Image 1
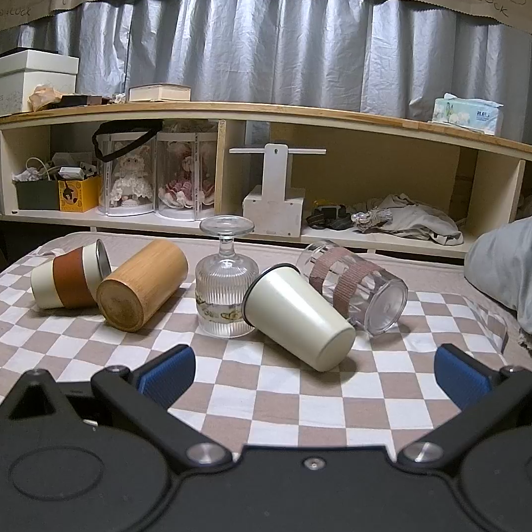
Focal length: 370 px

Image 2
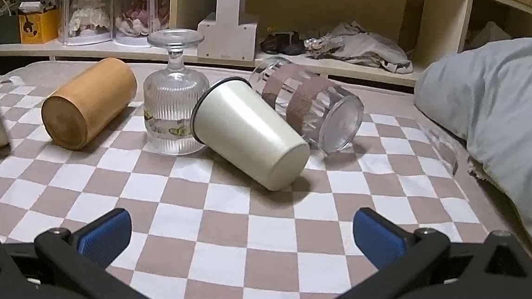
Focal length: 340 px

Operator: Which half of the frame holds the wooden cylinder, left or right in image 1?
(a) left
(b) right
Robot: a
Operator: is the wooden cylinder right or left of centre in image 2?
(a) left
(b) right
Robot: a
